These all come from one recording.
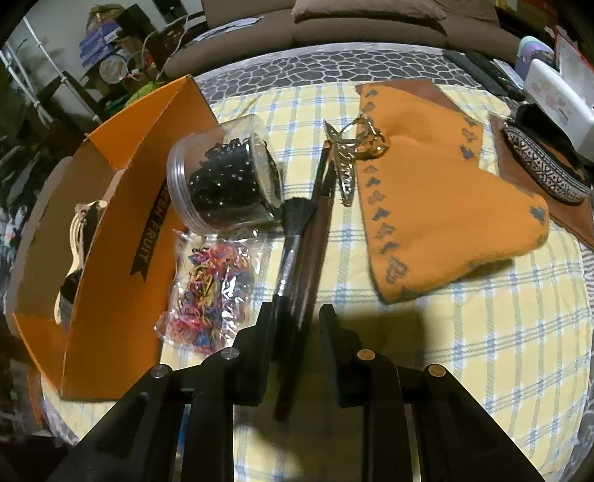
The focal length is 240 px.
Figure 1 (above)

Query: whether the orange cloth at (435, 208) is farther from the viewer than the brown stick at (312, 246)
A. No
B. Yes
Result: A. No
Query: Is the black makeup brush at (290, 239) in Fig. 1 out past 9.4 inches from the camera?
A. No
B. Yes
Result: A. No
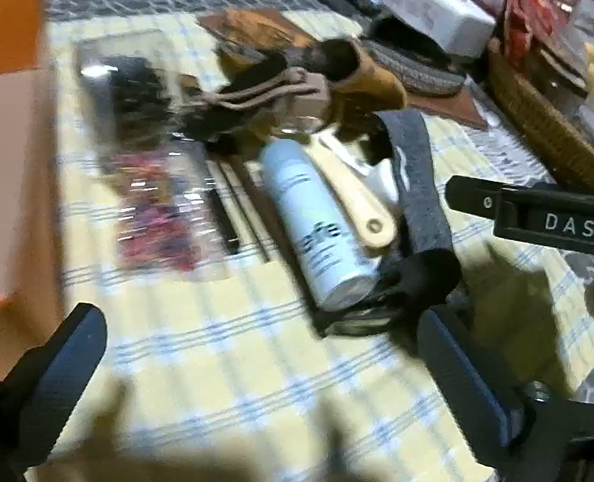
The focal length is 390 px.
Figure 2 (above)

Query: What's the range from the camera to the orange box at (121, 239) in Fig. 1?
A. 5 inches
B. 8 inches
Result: A. 5 inches
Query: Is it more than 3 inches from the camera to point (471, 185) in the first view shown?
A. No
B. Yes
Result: B. Yes
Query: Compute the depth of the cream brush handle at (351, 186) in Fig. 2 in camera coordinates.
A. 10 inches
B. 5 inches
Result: A. 10 inches
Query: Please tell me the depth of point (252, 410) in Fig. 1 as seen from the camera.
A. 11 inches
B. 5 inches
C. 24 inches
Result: B. 5 inches
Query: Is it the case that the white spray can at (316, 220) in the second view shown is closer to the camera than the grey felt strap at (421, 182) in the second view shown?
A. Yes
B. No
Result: A. Yes
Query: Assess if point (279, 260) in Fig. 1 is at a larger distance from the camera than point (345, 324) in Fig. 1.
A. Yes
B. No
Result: A. Yes
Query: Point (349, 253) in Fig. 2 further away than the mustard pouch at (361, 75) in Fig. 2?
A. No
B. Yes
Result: A. No
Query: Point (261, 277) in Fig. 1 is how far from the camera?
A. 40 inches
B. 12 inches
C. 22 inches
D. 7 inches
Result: D. 7 inches
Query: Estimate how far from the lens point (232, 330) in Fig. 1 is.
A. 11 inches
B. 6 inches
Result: B. 6 inches
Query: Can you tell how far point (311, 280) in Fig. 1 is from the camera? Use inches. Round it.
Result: 6 inches
